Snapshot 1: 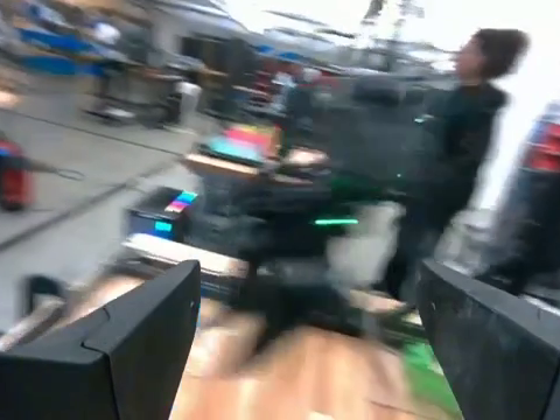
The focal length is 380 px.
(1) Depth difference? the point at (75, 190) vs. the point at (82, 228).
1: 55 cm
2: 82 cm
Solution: 1
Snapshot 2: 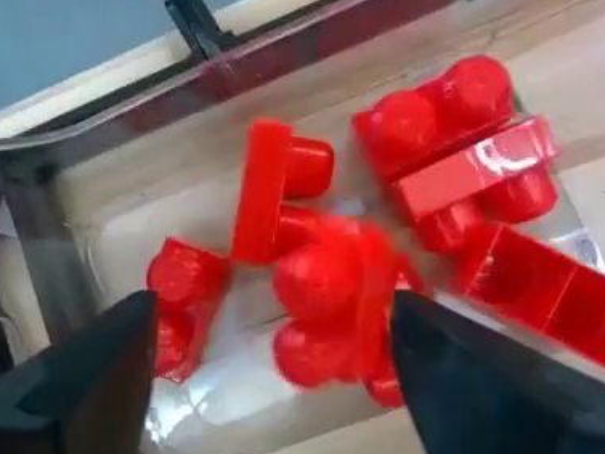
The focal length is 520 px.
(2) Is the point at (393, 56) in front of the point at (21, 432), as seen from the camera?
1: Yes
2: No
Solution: 2
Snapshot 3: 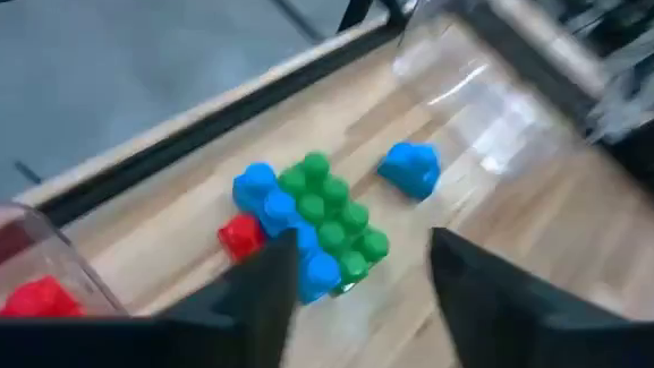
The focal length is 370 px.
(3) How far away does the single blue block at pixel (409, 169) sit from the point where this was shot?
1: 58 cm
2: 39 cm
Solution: 2
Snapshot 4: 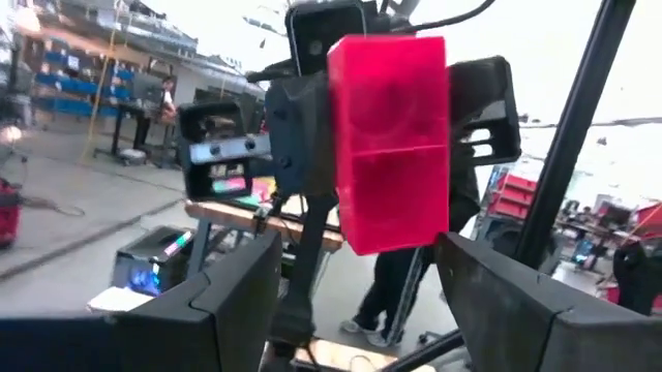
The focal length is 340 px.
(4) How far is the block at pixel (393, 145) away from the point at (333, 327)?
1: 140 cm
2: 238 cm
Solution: 2
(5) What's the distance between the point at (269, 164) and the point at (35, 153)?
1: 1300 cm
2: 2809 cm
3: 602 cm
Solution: 3
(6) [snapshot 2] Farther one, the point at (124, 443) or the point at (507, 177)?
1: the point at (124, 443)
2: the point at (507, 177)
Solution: 2
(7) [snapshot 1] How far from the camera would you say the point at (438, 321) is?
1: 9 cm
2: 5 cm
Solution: 1
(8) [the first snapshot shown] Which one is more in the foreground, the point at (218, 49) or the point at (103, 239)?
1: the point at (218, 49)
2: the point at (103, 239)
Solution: 2
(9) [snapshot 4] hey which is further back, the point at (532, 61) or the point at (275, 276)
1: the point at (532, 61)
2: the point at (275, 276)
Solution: 1
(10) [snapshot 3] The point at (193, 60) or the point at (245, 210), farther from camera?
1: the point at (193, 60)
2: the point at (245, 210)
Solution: 1
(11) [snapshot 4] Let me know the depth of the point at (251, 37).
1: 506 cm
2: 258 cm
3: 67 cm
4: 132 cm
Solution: 1
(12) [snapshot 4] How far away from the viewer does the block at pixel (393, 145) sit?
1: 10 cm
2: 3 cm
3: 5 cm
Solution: 1
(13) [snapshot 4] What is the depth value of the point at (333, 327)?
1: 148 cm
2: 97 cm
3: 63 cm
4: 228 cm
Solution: 4
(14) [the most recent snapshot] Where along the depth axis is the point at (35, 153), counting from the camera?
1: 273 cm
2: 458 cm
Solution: 2
